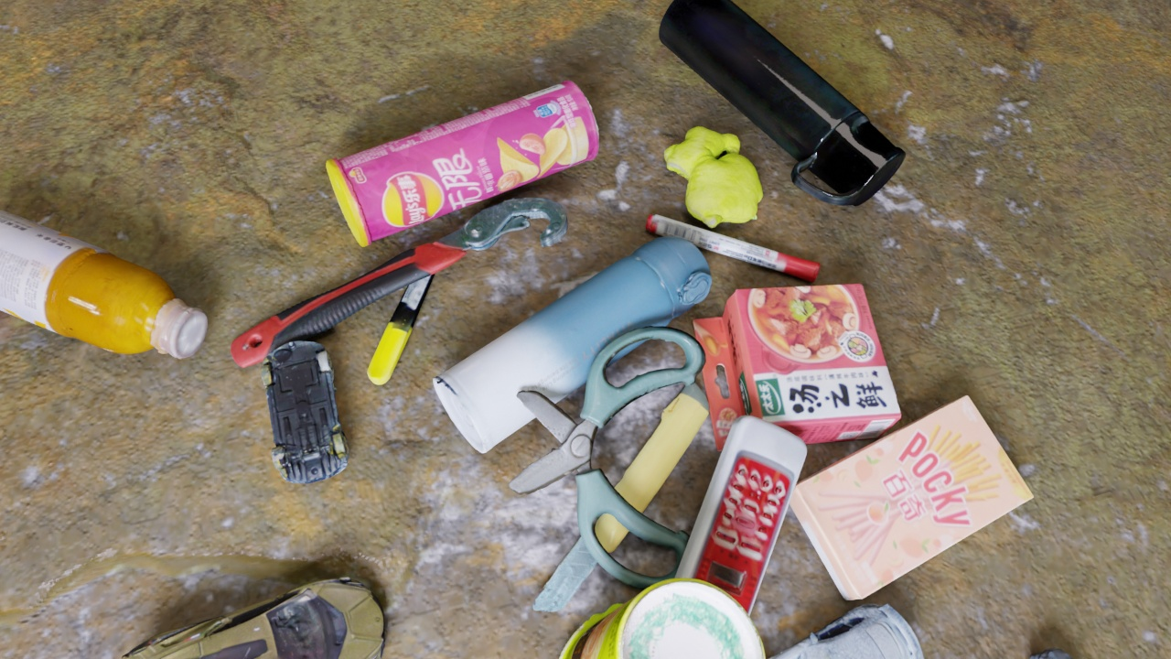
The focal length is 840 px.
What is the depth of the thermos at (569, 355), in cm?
61.5
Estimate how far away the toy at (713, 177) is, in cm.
71.6
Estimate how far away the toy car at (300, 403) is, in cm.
59.1
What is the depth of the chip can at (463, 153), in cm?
68.0
